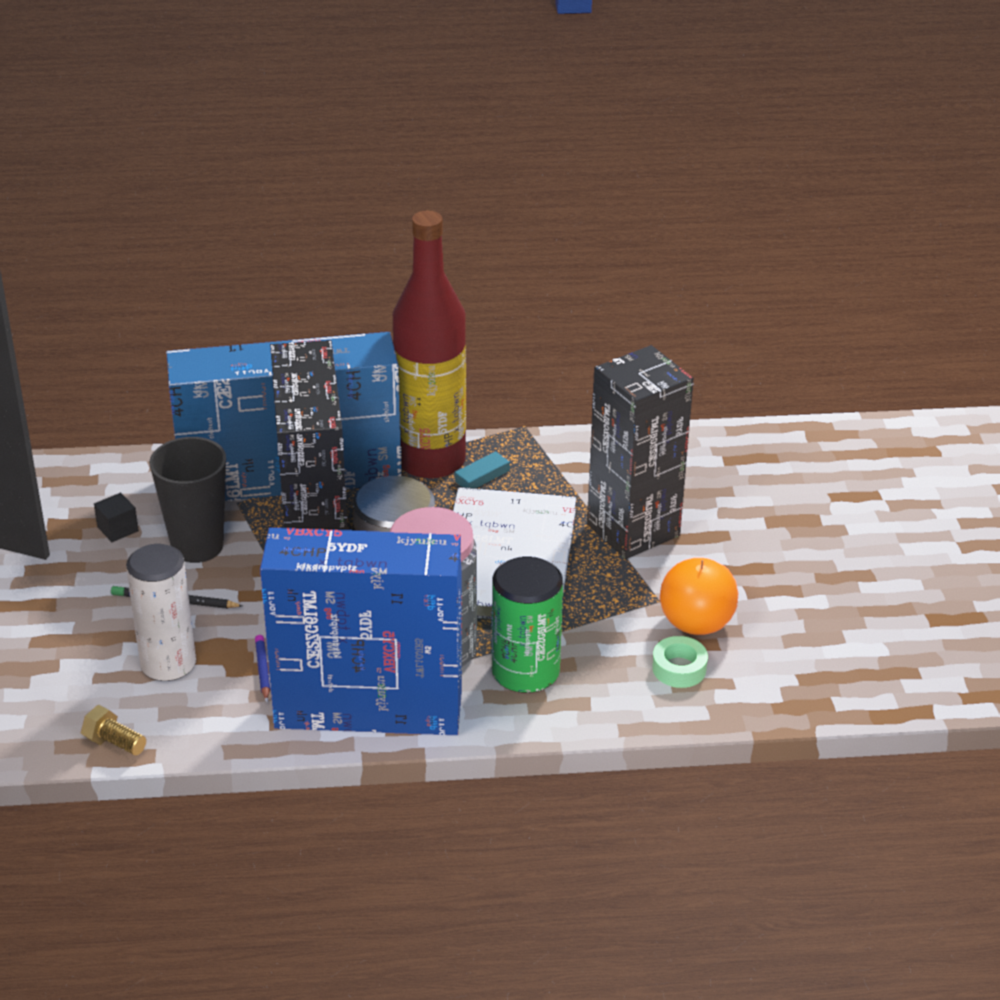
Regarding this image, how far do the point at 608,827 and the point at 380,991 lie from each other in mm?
398

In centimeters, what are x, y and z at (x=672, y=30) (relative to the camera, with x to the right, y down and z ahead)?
(39.5, -107.5, 454.9)

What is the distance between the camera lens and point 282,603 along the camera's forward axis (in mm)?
1752

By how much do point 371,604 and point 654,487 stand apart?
38.7 cm

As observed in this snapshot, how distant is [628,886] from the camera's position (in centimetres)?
257.8

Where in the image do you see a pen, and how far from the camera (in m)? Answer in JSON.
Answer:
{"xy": [262, 666], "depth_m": 1.903}

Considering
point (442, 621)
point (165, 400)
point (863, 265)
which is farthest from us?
point (863, 265)

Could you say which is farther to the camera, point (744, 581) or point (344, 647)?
point (744, 581)

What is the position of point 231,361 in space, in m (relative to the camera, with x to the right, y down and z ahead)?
(-0.276, -0.142, 2.042)

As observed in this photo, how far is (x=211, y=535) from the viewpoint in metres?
2.02

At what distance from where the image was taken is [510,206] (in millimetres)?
3926

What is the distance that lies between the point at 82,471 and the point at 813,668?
0.81 meters

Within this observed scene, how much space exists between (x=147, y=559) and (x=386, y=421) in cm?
35.3

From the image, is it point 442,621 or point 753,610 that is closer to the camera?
point 442,621

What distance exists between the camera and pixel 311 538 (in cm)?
176.0

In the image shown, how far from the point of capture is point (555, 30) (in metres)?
4.54

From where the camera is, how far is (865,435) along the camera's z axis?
7.268 ft

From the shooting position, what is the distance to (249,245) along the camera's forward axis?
3803 millimetres
